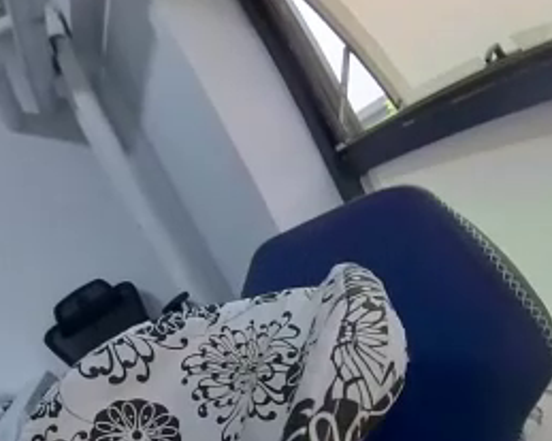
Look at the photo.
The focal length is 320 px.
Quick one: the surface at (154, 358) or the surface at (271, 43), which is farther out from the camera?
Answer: the surface at (271, 43)
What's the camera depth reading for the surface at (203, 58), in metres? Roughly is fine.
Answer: ~0.85 m
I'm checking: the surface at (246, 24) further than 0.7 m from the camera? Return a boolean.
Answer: true
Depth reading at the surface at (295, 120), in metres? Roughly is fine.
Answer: ~0.92 m
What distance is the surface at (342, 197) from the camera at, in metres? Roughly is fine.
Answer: ~0.94 m
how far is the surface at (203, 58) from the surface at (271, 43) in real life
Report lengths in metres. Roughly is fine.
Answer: ~0.20 m
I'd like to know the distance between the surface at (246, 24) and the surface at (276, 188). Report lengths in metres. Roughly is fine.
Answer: ~0.49 m
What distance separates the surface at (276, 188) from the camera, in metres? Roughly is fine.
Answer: ~0.86 m
